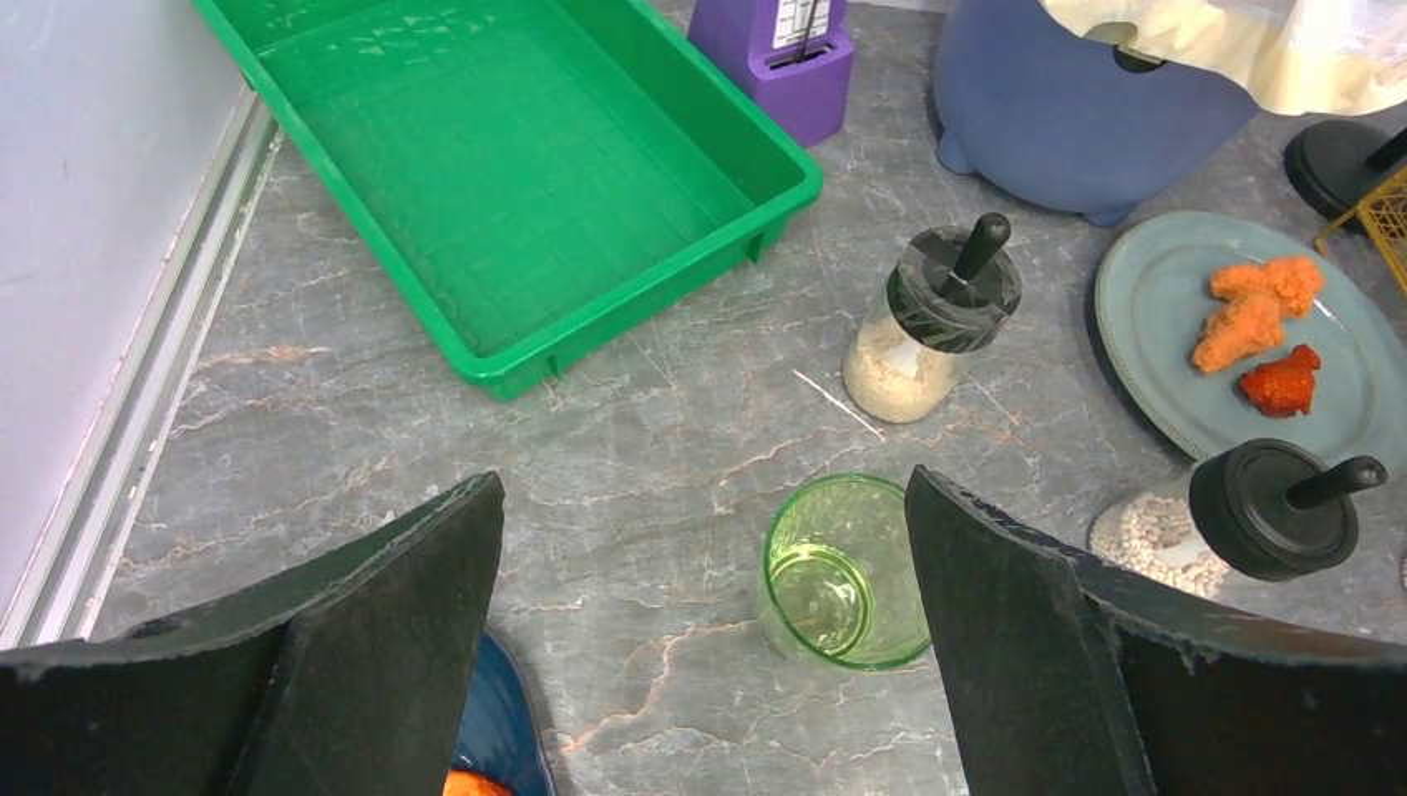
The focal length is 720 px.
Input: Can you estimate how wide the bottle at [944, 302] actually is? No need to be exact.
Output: Around 58 mm, I'd say.
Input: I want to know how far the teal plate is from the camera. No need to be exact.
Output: Roughly 485 mm.
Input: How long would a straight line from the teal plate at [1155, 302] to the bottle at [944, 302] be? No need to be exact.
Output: 240 mm
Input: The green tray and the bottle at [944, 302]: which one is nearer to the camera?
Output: The bottle, I think.
